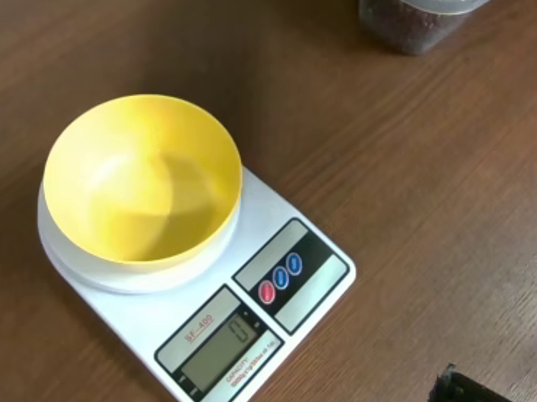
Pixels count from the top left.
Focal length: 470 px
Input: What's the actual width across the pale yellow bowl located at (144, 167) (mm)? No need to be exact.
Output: Approximately 121 mm.
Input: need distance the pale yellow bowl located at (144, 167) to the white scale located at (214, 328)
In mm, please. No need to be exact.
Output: Approximately 122 mm.
